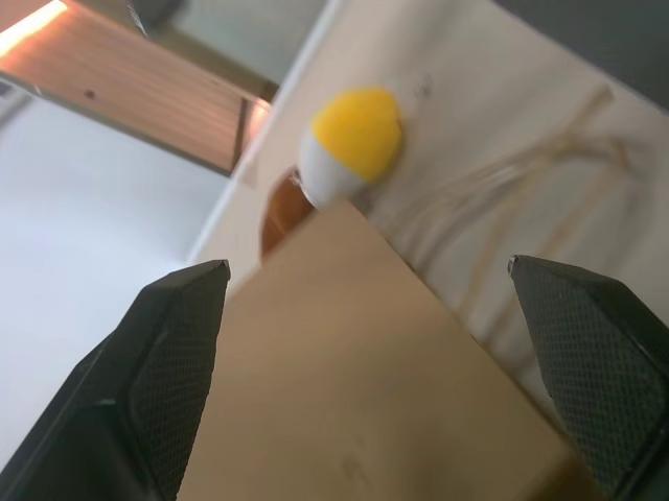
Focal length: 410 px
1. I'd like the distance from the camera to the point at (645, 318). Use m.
about 0.066 m
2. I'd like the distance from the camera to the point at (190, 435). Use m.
about 0.074 m
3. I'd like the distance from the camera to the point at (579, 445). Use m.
about 0.074 m
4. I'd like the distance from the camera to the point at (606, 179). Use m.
about 0.153 m
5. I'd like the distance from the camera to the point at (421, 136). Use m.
about 0.279 m
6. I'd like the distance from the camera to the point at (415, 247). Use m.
about 0.239 m
